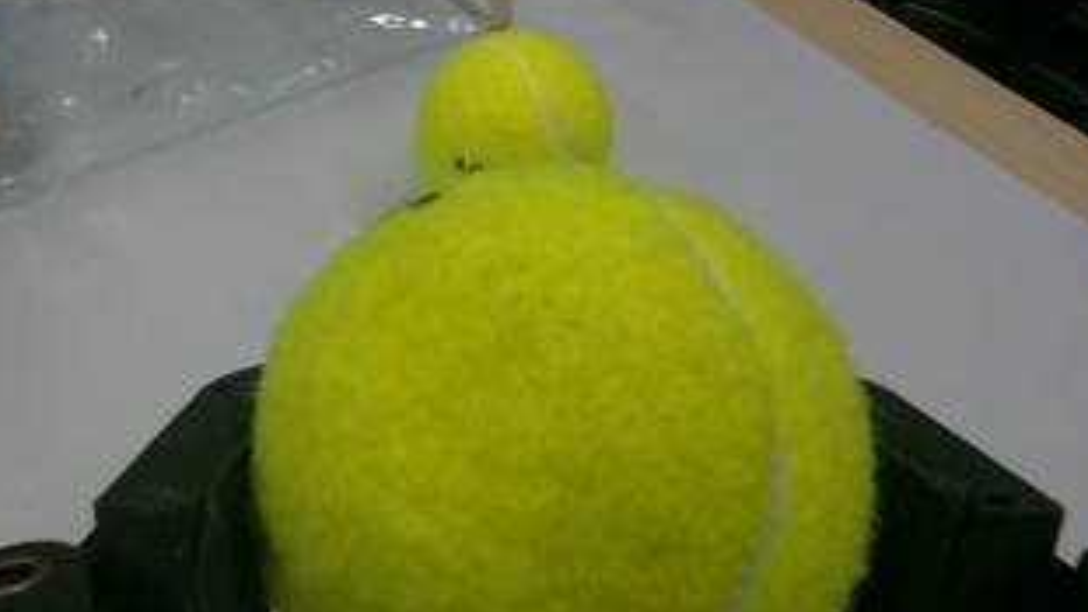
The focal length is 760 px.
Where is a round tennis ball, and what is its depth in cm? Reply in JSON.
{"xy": [564, 449], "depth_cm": 6.3}
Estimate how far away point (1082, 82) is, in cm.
148.0
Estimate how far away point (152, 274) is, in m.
0.253
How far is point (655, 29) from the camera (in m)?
0.359
